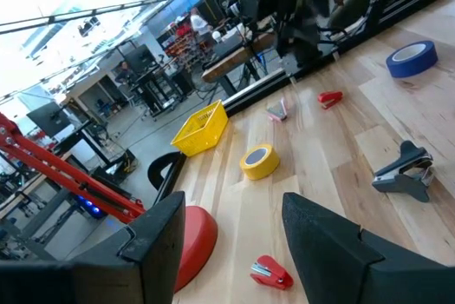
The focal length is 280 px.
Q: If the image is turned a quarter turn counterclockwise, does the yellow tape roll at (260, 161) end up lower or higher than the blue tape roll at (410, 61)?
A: lower
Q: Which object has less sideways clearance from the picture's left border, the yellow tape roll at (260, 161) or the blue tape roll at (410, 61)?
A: the yellow tape roll
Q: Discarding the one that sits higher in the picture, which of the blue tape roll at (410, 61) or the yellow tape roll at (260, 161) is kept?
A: the yellow tape roll
